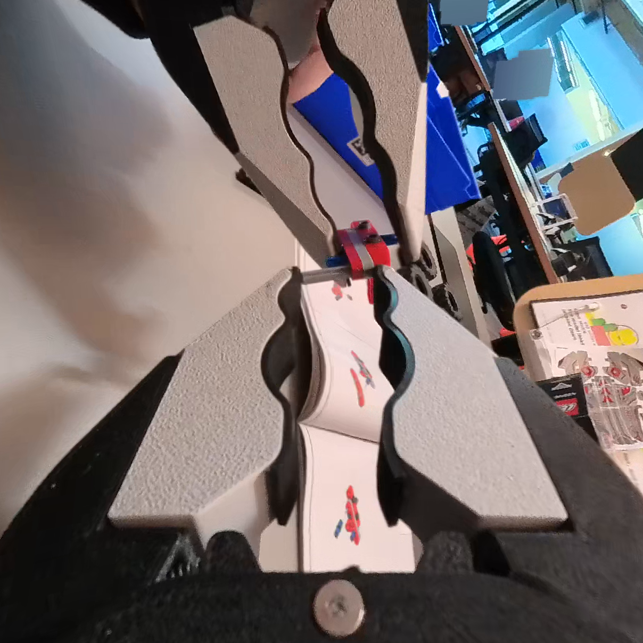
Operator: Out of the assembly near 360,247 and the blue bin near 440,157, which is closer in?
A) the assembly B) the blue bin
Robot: A
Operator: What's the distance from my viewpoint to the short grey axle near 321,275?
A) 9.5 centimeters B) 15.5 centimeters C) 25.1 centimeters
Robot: B
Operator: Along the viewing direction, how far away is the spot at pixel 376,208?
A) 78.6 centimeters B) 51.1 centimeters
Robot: B
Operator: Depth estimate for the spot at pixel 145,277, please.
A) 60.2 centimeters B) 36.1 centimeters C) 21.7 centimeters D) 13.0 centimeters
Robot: C
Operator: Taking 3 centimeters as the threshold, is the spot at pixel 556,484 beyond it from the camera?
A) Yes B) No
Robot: A
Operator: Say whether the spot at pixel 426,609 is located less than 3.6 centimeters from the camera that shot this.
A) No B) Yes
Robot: A
